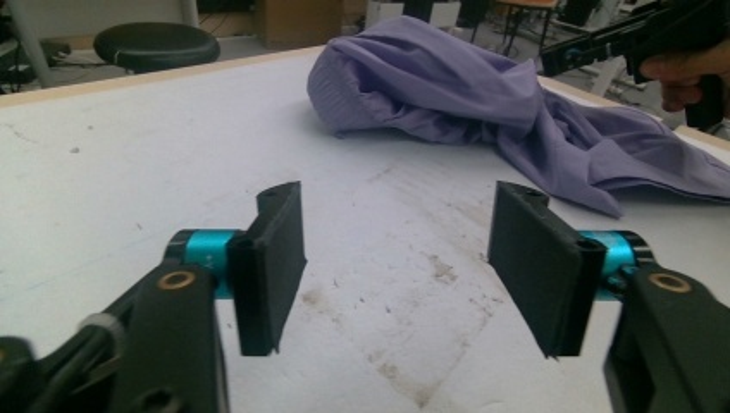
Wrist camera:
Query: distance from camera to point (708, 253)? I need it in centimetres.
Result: 26 centimetres.
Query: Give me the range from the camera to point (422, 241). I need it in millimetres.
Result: 229 millimetres.
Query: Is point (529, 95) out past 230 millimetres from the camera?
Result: Yes.
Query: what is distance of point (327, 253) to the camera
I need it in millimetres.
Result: 211 millimetres.
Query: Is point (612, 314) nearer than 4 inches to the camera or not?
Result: No.
